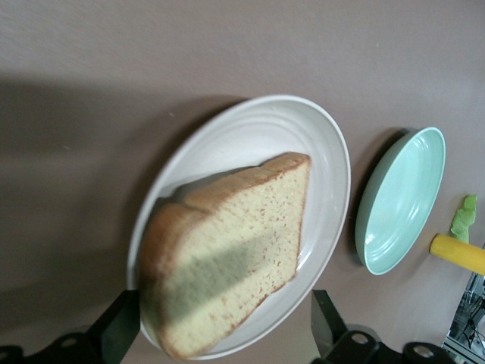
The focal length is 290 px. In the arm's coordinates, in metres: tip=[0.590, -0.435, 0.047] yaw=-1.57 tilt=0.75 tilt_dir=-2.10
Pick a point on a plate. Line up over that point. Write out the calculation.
Plate: pixel (319, 145)
Going straight down, the gripper lands at: (213, 282)
Gap right in the image ~ 0.128 m
Gap up in the image ~ 0.051 m
Image right, in the arm's axes = (cos(yaw), sin(yaw)) = (cos(-1.57), sin(-1.57)) = (0.001, -1.000)
Image up, in the arm's axes = (-sin(yaw), cos(yaw)) = (1.000, 0.001)
Move = gap right * image right + gap up * image up = 0.128 * (0.001, -1.000) + 0.051 * (1.000, 0.001) = (0.051, -0.128) m
Goal = tip + move = (0.590, -0.435) + (0.051, -0.128) = (0.641, -0.563) m
Distance to move = sqrt(0.051**2 + (-0.128)**2) = 0.138 m
Already lined up (within 0.02 m)? 0.138 >= 0.02, so no
